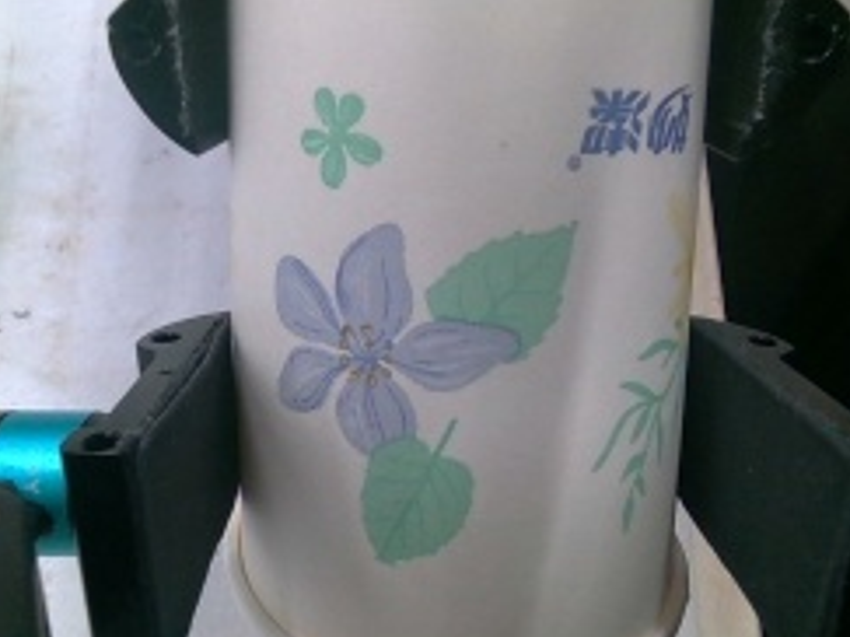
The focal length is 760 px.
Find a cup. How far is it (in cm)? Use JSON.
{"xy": [466, 82], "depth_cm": 6.5}
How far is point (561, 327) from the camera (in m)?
0.073
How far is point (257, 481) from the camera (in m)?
0.090
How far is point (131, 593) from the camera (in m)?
0.072
